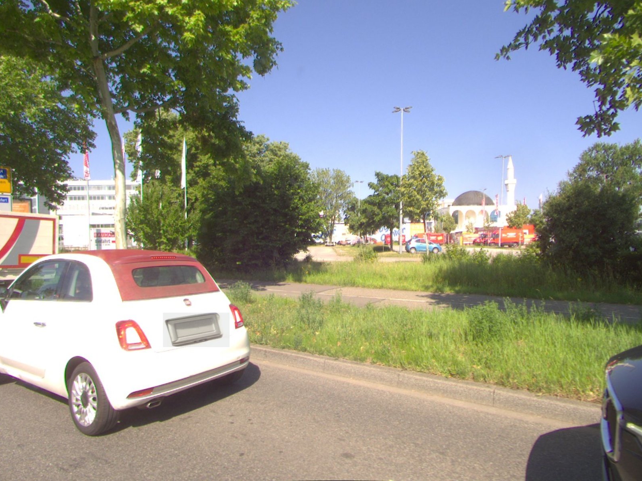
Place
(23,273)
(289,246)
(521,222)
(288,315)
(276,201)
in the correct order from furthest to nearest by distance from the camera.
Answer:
1. (521,222)
2. (289,246)
3. (276,201)
4. (288,315)
5. (23,273)

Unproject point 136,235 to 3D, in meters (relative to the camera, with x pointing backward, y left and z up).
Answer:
(-23.56, 10.80, 0.29)

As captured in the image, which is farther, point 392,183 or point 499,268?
point 392,183

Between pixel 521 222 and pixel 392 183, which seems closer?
pixel 392 183

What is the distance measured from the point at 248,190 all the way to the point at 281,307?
9028mm

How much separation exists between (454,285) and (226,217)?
10352 mm

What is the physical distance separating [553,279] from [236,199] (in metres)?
12.2

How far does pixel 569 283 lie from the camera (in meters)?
11.1

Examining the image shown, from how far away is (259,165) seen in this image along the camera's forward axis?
16936 millimetres

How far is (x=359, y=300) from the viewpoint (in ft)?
35.5

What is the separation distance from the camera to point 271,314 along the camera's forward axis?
7.54m

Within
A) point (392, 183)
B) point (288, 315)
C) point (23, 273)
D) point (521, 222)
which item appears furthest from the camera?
point (521, 222)

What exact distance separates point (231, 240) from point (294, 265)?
11.0 feet

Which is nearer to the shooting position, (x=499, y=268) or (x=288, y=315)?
(x=288, y=315)

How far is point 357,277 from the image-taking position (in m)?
14.2

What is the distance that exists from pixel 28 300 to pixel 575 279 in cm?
1243

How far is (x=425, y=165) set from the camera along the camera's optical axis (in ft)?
72.1

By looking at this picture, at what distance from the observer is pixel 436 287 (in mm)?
12319

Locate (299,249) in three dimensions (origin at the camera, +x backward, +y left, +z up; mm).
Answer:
(-19809, 1077, -424)

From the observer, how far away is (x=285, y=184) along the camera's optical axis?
17717 mm

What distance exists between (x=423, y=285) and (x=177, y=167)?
32.7 ft

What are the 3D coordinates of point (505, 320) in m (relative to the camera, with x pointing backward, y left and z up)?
(-5.81, -2.77, -1.17)

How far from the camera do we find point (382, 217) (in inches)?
1455
